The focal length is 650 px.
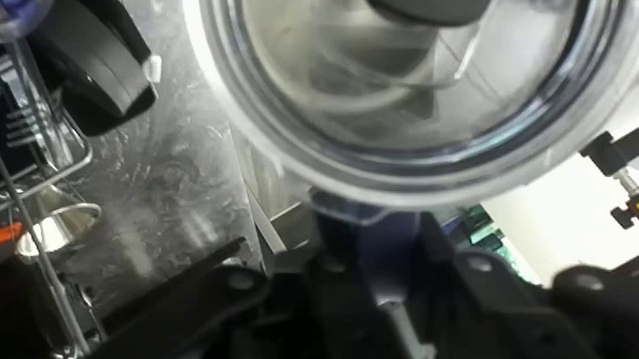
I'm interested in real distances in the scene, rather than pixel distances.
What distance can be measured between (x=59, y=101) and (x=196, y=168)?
0.737 m

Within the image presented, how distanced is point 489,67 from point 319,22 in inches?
1.25

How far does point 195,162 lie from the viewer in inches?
41.48

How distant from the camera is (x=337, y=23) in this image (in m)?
0.116

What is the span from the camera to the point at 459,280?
0.413ft

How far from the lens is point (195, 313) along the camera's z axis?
4.29 inches

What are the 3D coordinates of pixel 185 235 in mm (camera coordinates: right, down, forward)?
(-278, 117, 1329)

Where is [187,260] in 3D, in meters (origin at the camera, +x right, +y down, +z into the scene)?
(-0.302, 0.185, 1.467)

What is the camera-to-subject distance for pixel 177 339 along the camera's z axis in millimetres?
102

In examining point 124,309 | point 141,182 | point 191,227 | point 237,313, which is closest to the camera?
point 237,313

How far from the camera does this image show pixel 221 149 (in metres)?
1.070

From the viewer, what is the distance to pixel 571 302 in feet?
0.403

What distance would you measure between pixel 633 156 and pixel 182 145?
598 mm

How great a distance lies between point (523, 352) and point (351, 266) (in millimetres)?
40

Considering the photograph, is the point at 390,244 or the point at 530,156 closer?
the point at 530,156

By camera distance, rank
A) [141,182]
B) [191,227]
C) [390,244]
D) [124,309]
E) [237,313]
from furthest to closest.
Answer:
[124,309] → [191,227] → [141,182] → [390,244] → [237,313]

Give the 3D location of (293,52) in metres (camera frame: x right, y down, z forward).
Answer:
(-0.005, -0.023, 0.118)

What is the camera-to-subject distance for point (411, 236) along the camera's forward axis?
0.147 m

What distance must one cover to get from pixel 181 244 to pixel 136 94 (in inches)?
41.13

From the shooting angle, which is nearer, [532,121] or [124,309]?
[532,121]

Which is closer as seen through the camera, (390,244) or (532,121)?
(532,121)

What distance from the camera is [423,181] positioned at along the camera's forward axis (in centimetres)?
12.2
